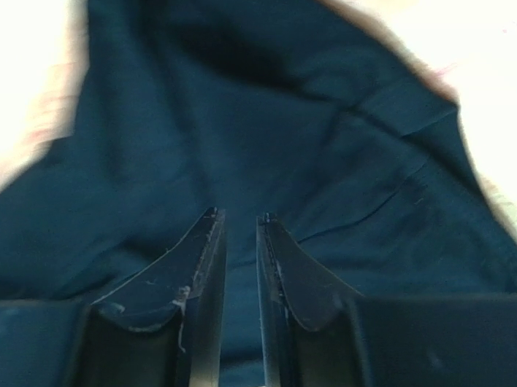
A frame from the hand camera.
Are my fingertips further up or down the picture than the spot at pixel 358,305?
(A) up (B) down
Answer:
A
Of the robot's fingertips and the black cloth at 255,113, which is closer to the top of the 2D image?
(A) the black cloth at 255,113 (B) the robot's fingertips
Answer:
A
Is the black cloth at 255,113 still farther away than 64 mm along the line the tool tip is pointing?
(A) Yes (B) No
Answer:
A
